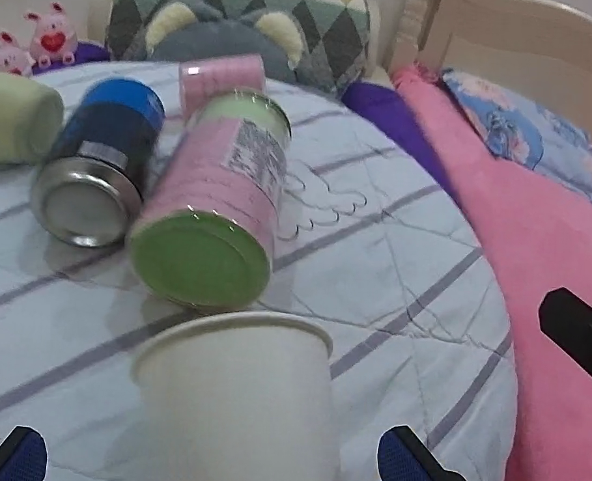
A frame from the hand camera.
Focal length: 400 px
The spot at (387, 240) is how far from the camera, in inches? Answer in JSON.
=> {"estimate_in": 10.6}
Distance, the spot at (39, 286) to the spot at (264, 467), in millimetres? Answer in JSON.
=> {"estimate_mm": 157}
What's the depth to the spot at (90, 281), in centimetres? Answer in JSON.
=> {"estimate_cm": 18.9}
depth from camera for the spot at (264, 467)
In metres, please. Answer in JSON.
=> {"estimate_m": 0.093}
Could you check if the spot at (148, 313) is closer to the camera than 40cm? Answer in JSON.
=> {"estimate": true}
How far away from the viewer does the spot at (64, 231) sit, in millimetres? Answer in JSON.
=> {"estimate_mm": 192}
